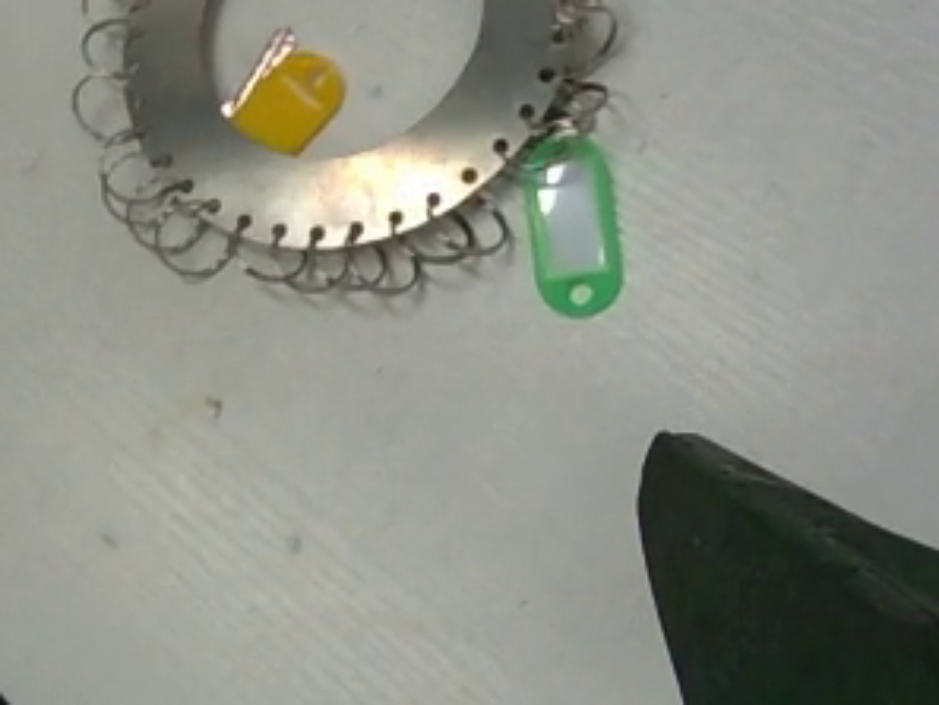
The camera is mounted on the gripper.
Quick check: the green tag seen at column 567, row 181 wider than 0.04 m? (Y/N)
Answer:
N.
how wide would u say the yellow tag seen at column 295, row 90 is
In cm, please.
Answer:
I'd put it at 2.7 cm.
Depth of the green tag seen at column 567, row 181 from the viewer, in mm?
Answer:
About 333 mm from the camera.
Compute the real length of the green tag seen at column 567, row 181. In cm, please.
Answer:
4.7 cm.
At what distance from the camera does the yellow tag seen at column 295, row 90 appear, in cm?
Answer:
I'd estimate 36.4 cm.
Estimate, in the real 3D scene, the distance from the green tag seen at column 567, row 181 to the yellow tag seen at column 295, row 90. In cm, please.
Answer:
About 8.4 cm, straight-line.
